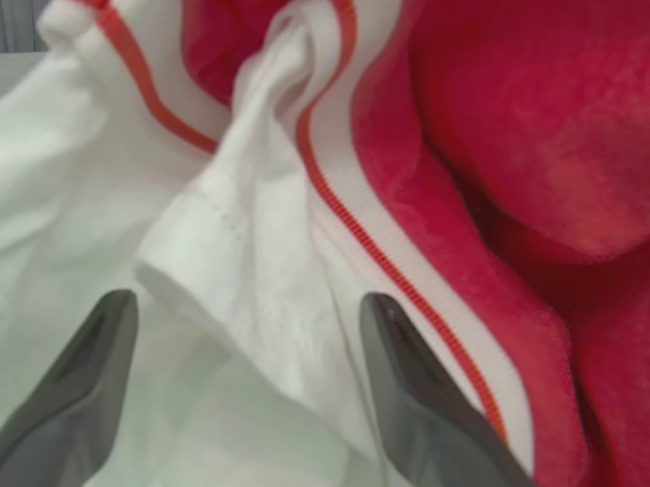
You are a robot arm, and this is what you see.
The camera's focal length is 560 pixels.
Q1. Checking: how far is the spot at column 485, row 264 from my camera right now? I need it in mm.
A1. ~119 mm

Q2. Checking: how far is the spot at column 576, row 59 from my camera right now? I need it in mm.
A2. ~97 mm

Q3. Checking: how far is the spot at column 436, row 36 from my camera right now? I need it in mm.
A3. ~107 mm

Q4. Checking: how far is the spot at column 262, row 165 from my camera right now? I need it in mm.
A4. ~98 mm

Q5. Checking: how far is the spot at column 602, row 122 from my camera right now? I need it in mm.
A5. ~96 mm

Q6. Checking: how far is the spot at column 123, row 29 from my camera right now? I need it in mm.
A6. ~78 mm

